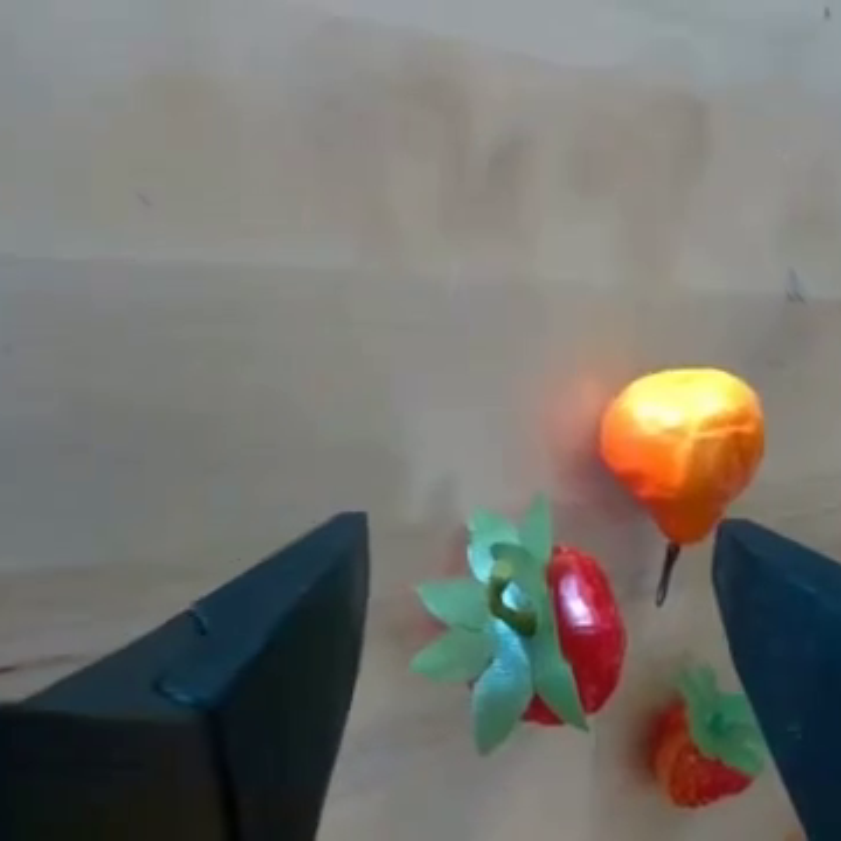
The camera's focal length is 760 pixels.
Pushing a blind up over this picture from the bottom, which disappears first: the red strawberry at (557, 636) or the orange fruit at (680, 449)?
the red strawberry

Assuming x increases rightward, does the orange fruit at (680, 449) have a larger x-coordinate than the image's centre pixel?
yes

